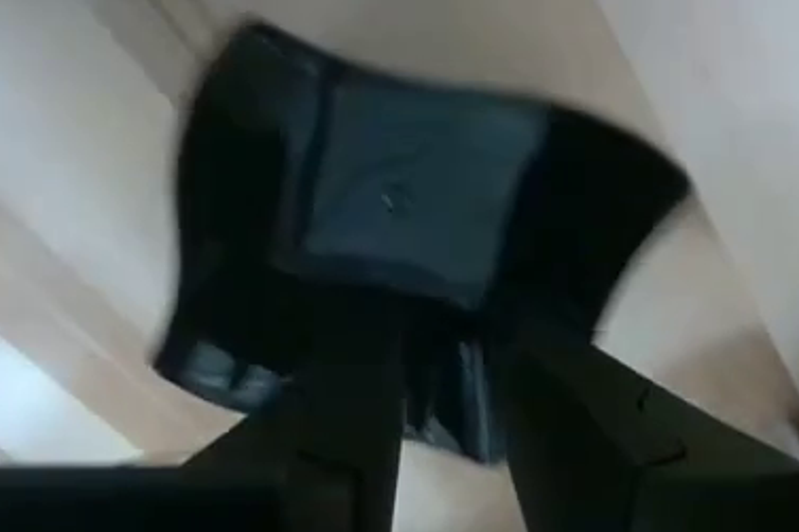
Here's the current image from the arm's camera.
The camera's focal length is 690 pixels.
Prompt: Am I, at my fingertips, closer than 3 inches to the glossy black wavy-edged plate located at (450, 210)?
Response: Yes.

